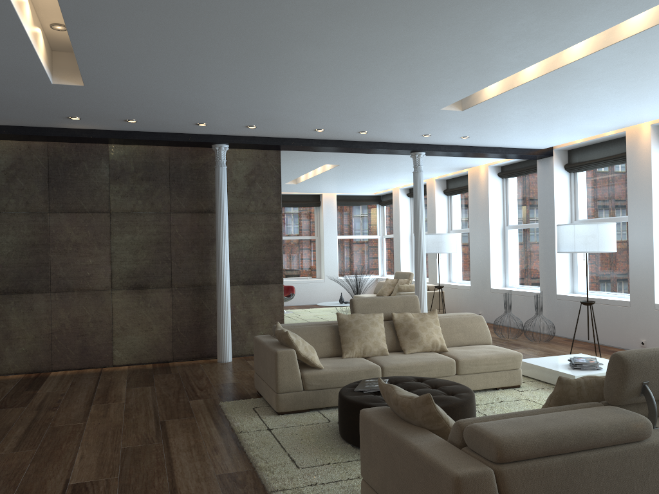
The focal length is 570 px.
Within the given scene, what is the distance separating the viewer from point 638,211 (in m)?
7.62

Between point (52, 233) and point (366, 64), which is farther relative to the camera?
point (52, 233)

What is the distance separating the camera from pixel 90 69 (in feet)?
15.5

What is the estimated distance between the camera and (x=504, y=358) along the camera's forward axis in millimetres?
5709

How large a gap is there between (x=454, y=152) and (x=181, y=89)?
462cm

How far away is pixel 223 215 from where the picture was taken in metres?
7.59

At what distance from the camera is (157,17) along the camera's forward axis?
12.2 feet

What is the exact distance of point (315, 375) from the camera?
16.6ft

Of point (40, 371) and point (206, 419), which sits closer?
point (206, 419)

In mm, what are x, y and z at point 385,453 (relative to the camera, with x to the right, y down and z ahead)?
(271, 1006, 2774)

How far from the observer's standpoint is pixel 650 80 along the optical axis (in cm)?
538

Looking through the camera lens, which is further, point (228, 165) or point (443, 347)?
point (228, 165)

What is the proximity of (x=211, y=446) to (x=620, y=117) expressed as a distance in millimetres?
5994

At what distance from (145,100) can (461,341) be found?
13.5 feet

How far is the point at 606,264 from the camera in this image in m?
8.59

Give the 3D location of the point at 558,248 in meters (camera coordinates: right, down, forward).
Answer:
(2.95, 0.02, 7.36)

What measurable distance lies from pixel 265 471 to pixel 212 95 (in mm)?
3563

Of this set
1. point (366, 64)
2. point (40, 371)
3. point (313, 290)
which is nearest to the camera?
point (366, 64)

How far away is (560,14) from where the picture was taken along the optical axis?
3.81 metres

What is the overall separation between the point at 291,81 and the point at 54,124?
324 cm

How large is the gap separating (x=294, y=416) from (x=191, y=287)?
3331mm

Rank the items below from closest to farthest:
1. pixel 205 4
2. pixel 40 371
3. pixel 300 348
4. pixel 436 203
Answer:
pixel 205 4 < pixel 300 348 < pixel 40 371 < pixel 436 203

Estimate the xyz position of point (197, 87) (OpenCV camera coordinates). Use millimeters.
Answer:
(-1221, -1484, 5295)
